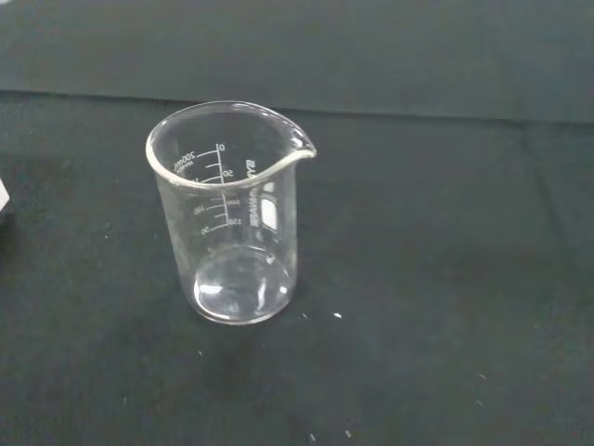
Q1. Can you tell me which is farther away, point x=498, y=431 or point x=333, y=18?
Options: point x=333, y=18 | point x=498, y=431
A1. point x=333, y=18

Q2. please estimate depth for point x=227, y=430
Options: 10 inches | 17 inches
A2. 10 inches

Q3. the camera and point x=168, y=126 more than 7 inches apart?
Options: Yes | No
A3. Yes

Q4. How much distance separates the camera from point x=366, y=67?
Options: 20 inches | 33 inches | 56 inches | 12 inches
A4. 20 inches

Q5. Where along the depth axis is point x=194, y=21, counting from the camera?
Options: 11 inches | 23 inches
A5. 23 inches

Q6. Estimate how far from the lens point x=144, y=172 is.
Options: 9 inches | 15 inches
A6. 15 inches

